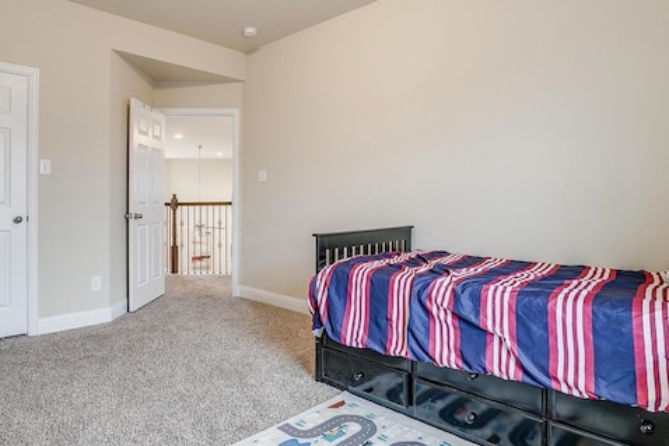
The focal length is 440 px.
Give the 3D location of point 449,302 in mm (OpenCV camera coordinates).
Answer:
(483, 334, 1889)

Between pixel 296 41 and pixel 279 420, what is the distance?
3.14 m

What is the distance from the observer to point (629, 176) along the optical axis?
233cm

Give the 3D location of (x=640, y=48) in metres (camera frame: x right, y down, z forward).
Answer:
(1.55, -0.89, 2.28)

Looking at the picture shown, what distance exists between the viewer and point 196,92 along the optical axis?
439 cm

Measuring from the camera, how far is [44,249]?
3.20 metres

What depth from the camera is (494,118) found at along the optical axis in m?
2.76

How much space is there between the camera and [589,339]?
1579 mm

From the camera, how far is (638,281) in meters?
2.00

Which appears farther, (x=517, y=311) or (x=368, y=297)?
(x=368, y=297)

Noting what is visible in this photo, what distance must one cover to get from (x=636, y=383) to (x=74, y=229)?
11.7 ft

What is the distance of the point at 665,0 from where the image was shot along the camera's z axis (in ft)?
7.23

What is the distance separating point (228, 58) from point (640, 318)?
390cm

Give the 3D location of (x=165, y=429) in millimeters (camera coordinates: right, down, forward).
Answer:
(-752, 918, 1949)

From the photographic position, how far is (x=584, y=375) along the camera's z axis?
5.20 ft

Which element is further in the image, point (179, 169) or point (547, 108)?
point (179, 169)

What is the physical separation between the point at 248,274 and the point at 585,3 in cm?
345

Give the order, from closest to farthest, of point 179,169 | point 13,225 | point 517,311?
point 517,311 < point 13,225 < point 179,169

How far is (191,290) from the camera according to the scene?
4.79 m

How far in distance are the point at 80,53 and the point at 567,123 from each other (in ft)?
11.4

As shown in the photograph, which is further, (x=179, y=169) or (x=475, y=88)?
(x=179, y=169)

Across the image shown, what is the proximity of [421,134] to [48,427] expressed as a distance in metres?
2.71

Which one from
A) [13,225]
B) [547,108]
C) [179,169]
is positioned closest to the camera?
[547,108]
